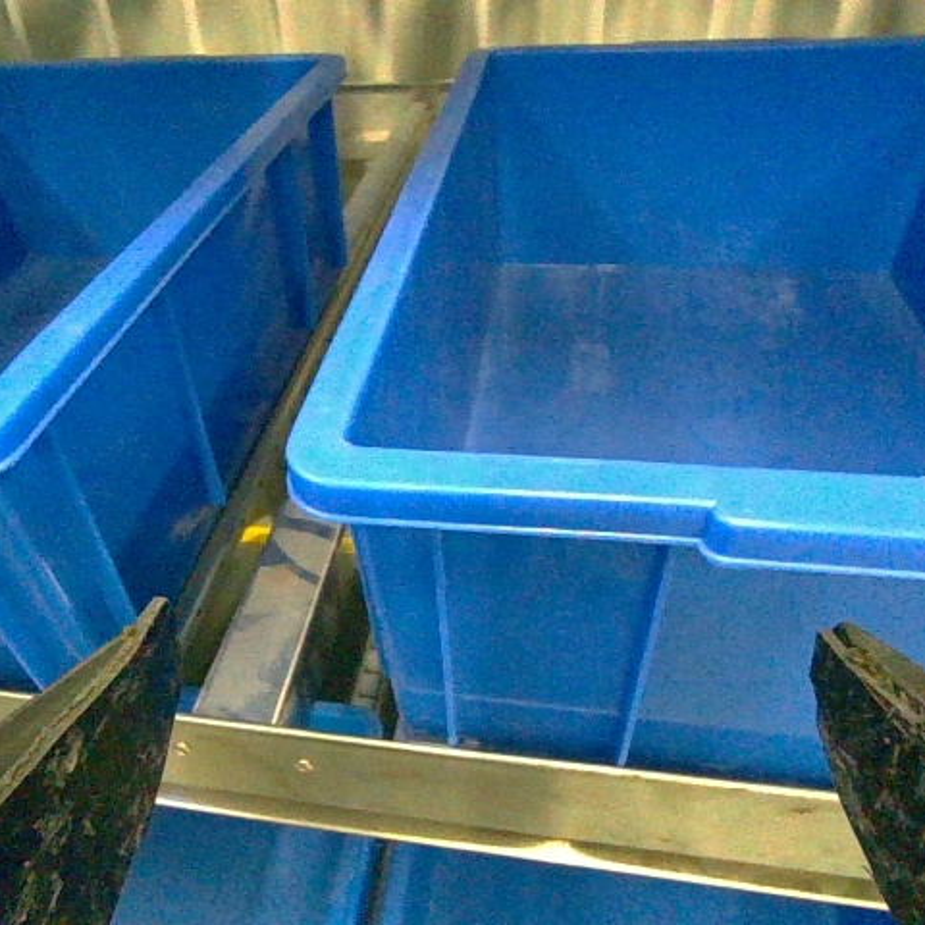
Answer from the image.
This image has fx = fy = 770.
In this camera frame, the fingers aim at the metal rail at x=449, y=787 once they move down.
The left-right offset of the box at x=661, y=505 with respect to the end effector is 0.052 m to the right.
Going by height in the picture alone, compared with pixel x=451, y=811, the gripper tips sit higher.
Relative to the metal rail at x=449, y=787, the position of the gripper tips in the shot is higher.
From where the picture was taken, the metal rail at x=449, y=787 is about 0.321 m away.
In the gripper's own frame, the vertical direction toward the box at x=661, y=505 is down.
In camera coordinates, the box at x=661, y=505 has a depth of 0.196 m.
